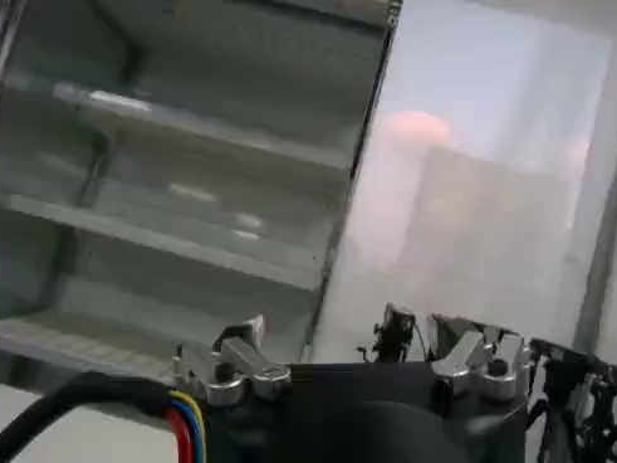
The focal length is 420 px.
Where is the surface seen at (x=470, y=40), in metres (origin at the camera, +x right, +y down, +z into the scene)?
(0.702, -0.822, 1.759)

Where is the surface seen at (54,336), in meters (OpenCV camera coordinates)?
(-0.735, 0.305, 1.249)

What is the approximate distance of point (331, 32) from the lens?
3.896 feet

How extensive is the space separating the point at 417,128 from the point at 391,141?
0.411ft

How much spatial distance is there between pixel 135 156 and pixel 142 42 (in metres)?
0.412

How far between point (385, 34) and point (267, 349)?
1.053 metres

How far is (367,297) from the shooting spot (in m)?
1.646

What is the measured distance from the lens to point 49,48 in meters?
1.235

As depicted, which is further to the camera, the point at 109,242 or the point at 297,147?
the point at 109,242

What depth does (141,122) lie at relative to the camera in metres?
1.321

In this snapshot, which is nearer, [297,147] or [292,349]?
[297,147]

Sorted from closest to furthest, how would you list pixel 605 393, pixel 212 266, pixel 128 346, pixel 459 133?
pixel 605 393 → pixel 128 346 → pixel 212 266 → pixel 459 133

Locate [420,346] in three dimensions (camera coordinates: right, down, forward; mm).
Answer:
(439, 449, 1593)

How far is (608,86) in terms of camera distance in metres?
1.707

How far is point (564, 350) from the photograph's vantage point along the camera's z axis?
1180 mm

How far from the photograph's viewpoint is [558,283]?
164.8cm

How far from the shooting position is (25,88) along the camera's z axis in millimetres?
1195

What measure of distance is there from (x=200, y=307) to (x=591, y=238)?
1590 millimetres

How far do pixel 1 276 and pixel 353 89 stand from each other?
50.17 inches

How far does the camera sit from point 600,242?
5.392 ft

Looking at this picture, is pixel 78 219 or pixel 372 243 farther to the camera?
pixel 372 243

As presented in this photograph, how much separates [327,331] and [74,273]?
0.941 meters

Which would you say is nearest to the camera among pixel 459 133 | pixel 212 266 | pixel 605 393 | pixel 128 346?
pixel 605 393
